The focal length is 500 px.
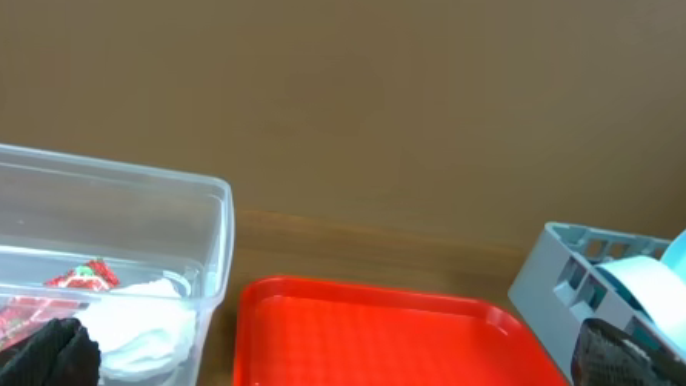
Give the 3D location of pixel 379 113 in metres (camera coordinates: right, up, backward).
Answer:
(0.045, 0.101, -0.625)

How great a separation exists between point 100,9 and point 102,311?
0.359 metres

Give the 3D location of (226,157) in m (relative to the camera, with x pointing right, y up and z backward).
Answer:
(-0.144, 0.044, -0.619)

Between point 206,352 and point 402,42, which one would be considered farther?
point 402,42

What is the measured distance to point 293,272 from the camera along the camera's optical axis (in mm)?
546

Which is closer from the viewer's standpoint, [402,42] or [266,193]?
[402,42]

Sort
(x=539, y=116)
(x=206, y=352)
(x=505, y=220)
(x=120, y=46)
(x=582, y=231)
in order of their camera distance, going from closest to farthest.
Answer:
(x=206, y=352)
(x=120, y=46)
(x=582, y=231)
(x=539, y=116)
(x=505, y=220)

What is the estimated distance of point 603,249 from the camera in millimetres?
617

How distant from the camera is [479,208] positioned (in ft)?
2.330

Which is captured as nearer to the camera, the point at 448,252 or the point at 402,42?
the point at 402,42

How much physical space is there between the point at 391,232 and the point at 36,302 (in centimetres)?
46.6

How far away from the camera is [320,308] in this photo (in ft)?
1.636

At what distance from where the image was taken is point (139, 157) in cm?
60.2

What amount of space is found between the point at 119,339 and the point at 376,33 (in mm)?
425

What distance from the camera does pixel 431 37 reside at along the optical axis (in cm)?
59.3

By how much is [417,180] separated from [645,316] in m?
0.313

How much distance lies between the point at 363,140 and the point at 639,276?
33.4 centimetres

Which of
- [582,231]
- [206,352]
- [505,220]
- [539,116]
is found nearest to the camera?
[206,352]

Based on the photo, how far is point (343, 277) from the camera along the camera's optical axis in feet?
1.837

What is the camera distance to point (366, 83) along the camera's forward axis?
0.605 m

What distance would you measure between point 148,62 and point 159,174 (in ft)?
0.587

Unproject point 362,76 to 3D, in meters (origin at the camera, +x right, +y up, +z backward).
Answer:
(0.023, 0.142, -0.600)

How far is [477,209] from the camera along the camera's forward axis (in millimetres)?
711
